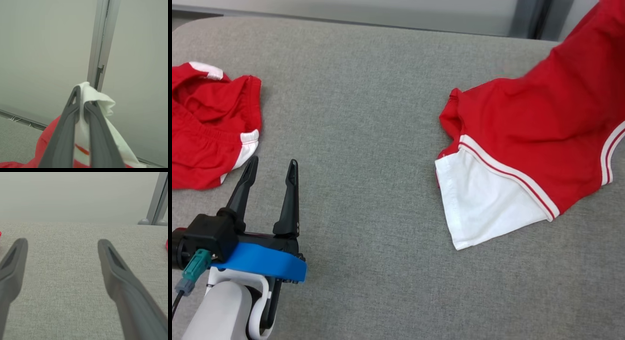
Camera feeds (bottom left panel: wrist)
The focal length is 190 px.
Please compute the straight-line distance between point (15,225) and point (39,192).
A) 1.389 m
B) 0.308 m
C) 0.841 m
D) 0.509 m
B) 0.308 m
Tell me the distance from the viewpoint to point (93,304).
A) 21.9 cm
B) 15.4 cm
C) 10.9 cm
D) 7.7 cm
A) 21.9 cm
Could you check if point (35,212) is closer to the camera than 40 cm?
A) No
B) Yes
A) No
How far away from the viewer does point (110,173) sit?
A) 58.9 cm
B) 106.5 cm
A) 58.9 cm
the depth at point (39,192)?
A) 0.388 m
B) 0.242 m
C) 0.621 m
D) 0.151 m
C) 0.621 m
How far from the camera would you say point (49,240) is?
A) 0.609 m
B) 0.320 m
B) 0.320 m
